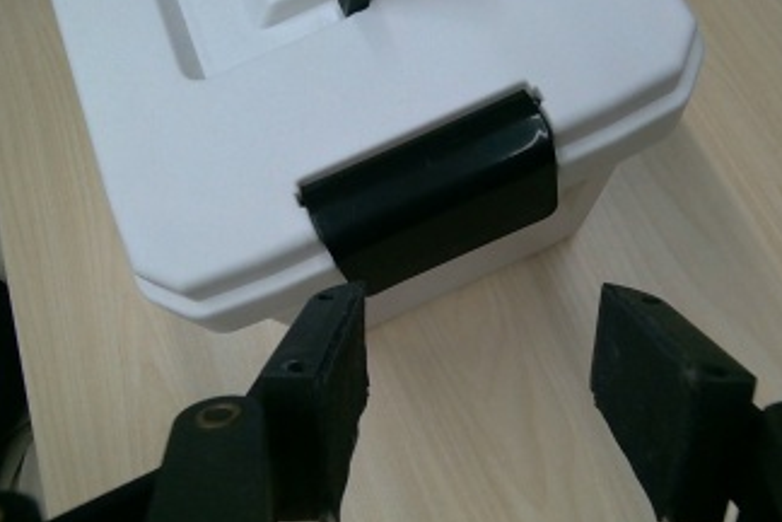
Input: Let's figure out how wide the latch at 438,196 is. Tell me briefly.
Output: I'd put it at 36 millimetres.
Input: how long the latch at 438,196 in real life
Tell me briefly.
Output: About 68 millimetres, I think.
